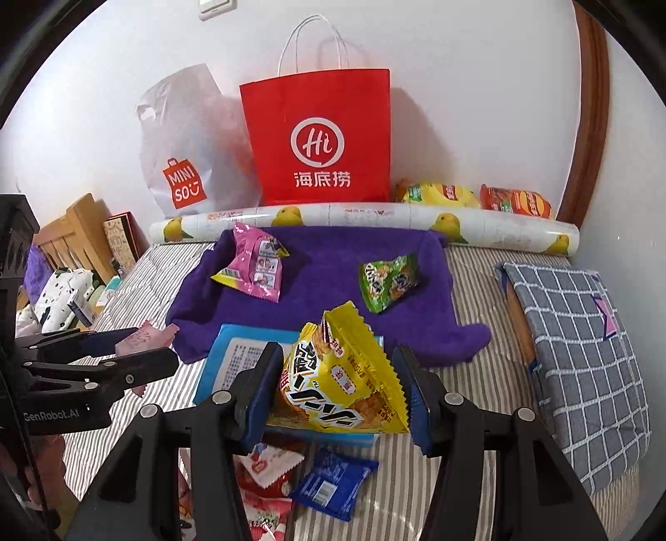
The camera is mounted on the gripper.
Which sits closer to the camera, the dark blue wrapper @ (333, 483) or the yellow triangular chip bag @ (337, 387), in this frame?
The yellow triangular chip bag
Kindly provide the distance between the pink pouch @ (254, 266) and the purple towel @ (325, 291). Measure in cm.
9.9 cm
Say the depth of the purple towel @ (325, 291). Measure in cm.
33.5 cm
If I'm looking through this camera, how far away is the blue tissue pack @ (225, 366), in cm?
19.9 cm
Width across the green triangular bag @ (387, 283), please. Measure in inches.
2.0 in
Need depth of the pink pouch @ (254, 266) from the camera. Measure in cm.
32.4 cm
